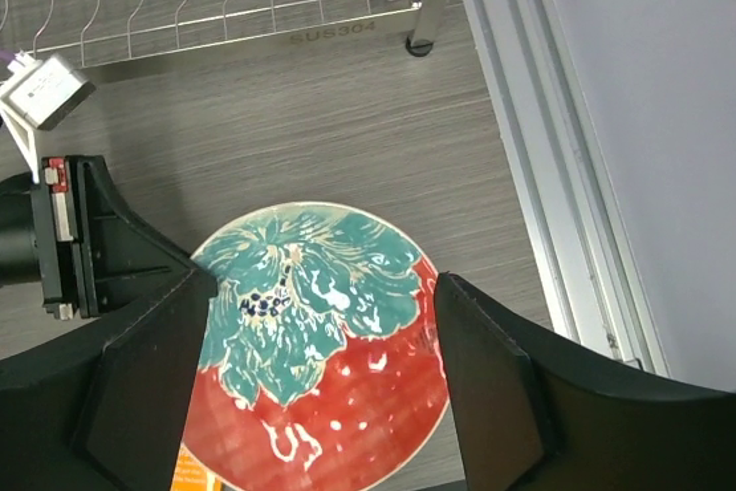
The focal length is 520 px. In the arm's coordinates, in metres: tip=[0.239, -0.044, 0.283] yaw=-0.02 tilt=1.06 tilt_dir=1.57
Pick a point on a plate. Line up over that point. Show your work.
Plate: pixel (318, 396)
Going straight down, the gripper lands at: (336, 301)
Offset right in the image ≈ -0.012 m
Offset up in the image ≈ -0.062 m
Image right, in the arm's axes = (cos(yaw), sin(yaw)) = (cos(-0.02), sin(-0.02)) = (1.000, -0.020)
Image up, in the arm's axes = (-sin(yaw), cos(yaw)) = (0.020, 1.000)
Move = offset right × image right + offset up × image up = -0.012 × (1.000, -0.020) + (-0.062) × (0.020, 1.000) = (-0.013, -0.062) m
New position = tip + move = (0.239, -0.044) + (-0.013, -0.062) = (0.226, -0.106) m
Length of the move = √((-0.013)² + (-0.062)²) = 0.063 m
Lined up to begin with (within 0.02 m)? 0.063 ≥ 0.02, so no
